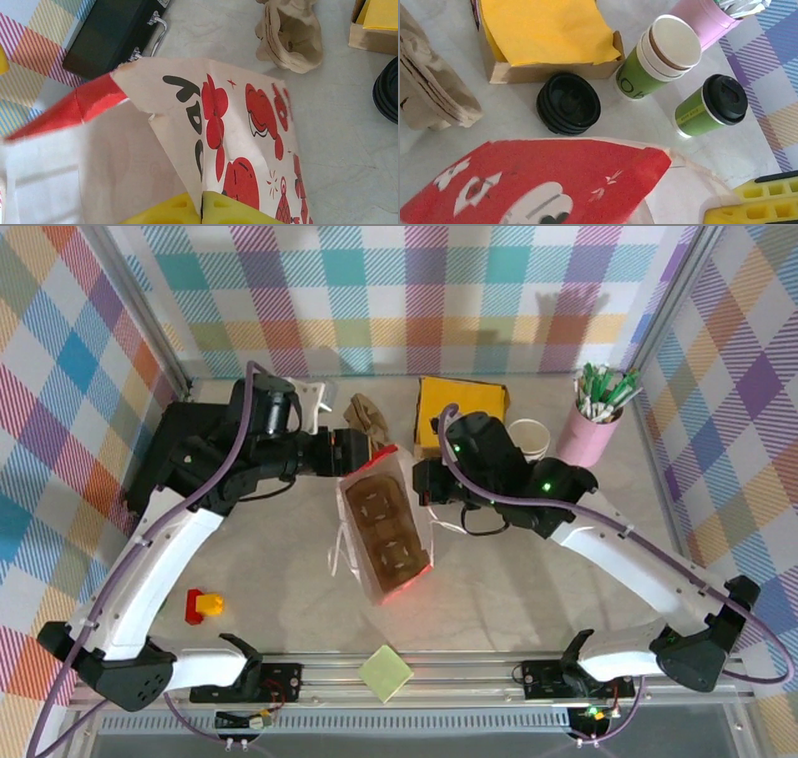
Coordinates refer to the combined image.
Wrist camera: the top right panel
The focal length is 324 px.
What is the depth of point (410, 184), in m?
0.370
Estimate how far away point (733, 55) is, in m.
0.815
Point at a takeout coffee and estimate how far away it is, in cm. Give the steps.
Location: (712, 106)
Endpoints: (674, 114), (745, 93)
Size in the image = √((745 − 674)² + (114 − 93)²) = 74 px
Real size ≈ 12.6 cm
Depth = focal length × real size / size in the image = 324 × 12.6 / 74 = 55.2 cm
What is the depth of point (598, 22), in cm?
54.2
